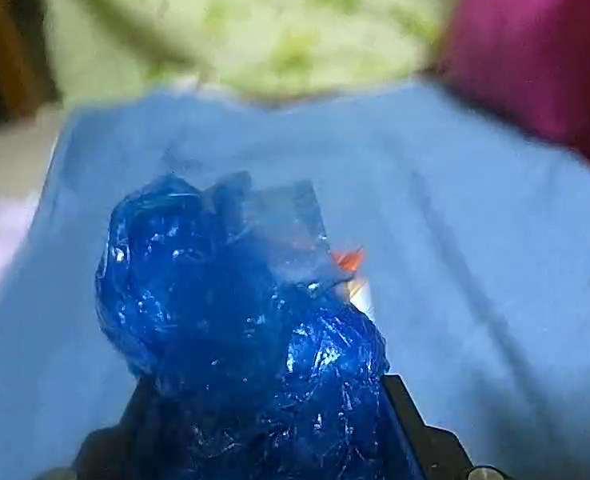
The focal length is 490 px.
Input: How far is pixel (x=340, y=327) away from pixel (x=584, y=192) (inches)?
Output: 18.9 in
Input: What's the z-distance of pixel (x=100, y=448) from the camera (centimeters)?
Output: Its depth is about 7.9 cm.
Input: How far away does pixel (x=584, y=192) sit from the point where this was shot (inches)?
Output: About 18.5 in from the camera.
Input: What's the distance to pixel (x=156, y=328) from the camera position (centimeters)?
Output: Roughly 9.3 cm from the viewpoint.
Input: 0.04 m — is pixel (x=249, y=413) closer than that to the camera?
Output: Nope.
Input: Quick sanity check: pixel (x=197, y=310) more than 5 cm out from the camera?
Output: Yep.
